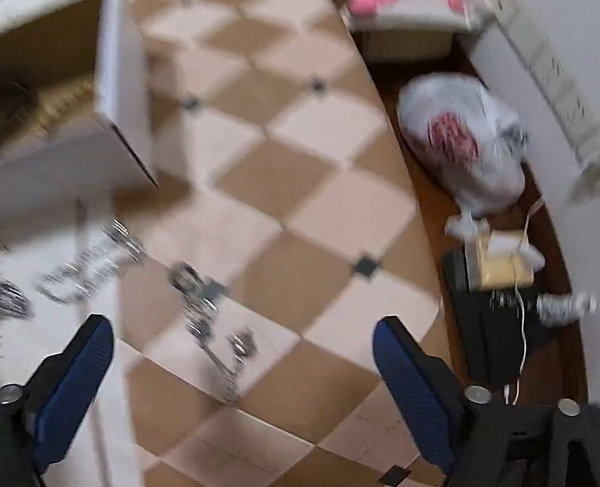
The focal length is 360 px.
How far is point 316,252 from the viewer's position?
0.194 metres

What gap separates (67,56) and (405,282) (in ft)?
0.901

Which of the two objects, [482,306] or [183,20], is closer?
[183,20]

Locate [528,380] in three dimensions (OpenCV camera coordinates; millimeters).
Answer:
(483, 285, 596)

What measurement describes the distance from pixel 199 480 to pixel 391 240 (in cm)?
16.9

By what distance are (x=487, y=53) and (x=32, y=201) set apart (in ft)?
2.787

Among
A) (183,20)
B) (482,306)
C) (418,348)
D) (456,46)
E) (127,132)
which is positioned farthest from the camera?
(456,46)

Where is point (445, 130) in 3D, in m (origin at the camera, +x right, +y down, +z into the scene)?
(0.252, -0.185, 0.551)

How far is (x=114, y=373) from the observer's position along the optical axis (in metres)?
0.168

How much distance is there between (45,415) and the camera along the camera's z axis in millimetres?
58

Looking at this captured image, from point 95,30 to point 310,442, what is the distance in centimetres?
29.1

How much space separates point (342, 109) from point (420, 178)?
0.531m

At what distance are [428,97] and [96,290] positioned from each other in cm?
66.7

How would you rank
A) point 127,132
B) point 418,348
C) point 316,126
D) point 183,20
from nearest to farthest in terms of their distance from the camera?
point 418,348
point 127,132
point 316,126
point 183,20

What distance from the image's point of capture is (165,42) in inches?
8.96

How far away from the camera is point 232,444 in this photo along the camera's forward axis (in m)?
0.165

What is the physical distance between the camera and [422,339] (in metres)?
0.186

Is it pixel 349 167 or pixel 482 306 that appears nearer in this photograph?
pixel 349 167

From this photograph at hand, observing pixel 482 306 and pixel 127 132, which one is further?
pixel 482 306

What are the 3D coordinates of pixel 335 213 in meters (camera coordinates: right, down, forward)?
(0.020, -0.017, 0.201)

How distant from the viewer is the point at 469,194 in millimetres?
638

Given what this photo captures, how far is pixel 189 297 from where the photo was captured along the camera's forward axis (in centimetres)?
18.3

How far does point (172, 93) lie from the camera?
215 mm
